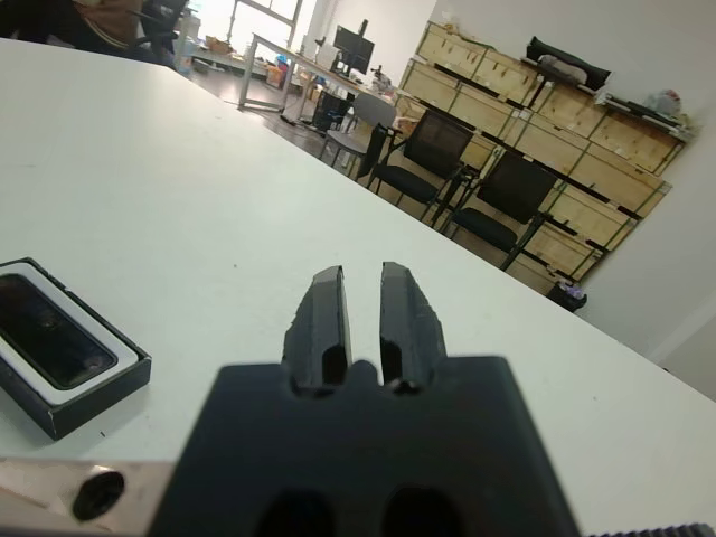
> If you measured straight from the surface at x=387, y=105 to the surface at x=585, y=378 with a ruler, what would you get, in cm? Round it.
276 centimeters
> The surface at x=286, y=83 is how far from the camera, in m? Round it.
4.23 meters
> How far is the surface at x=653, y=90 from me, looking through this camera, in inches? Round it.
98 inches
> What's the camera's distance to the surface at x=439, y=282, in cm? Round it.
46 centimeters
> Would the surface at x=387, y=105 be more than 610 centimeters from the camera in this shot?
no
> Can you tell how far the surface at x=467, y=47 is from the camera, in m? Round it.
2.82 meters
